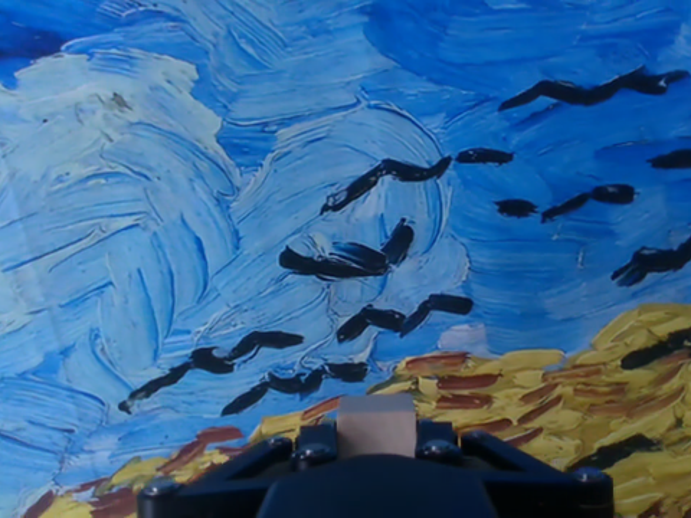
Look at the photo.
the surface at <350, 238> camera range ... 33.8 centimetres
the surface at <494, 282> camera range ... 33.8 centimetres
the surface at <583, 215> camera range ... 33.3 centimetres
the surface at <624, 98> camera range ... 32.6 centimetres
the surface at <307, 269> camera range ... 34.0 centimetres
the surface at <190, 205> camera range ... 33.8 centimetres
